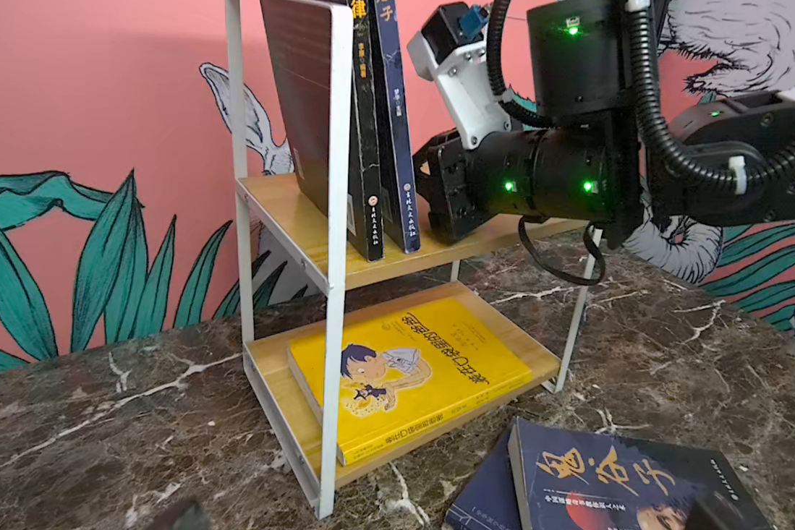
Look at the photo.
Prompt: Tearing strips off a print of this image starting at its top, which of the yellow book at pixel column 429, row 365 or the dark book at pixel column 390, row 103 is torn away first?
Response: the dark book

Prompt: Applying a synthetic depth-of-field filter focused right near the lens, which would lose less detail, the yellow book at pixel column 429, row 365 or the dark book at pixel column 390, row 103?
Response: the dark book

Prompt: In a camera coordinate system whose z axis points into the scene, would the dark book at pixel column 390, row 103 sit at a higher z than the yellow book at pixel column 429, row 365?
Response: no

